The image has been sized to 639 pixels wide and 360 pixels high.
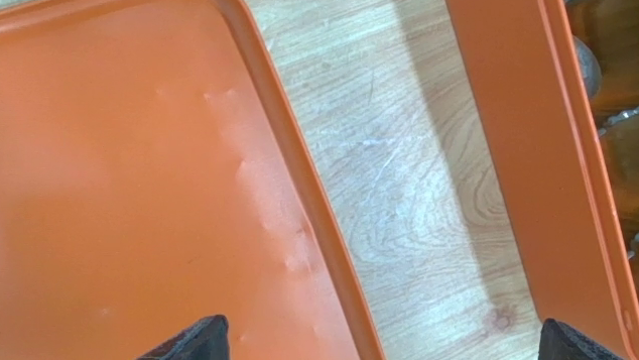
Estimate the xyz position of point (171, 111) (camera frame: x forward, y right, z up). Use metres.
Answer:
(0.214, -0.045, 0.021)

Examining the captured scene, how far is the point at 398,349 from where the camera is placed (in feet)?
0.79

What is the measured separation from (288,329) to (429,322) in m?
0.06

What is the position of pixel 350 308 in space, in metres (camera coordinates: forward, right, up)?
(0.232, 0.011, -0.046)

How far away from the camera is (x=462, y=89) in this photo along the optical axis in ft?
0.80

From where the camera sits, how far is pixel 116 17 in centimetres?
20.9

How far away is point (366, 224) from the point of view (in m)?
0.24

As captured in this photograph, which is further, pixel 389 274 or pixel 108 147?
pixel 389 274

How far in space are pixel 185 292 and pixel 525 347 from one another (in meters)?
0.14

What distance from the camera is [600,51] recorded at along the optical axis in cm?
23.7

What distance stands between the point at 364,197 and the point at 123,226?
81 millimetres

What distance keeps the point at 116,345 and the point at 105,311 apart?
1.2 centimetres

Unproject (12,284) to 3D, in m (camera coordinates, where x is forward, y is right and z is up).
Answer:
(0.203, -0.091, -0.032)

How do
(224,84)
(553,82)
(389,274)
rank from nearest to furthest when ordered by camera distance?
(553,82)
(224,84)
(389,274)

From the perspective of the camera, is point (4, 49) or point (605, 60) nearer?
point (4, 49)

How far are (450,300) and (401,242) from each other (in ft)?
0.10

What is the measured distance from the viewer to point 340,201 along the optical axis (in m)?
0.23

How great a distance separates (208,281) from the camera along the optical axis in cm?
21.8

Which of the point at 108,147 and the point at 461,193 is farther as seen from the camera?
the point at 461,193

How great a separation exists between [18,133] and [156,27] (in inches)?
2.02

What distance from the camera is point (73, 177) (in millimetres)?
207

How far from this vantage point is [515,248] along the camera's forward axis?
25.4cm

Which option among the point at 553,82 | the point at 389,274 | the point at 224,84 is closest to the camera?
the point at 553,82
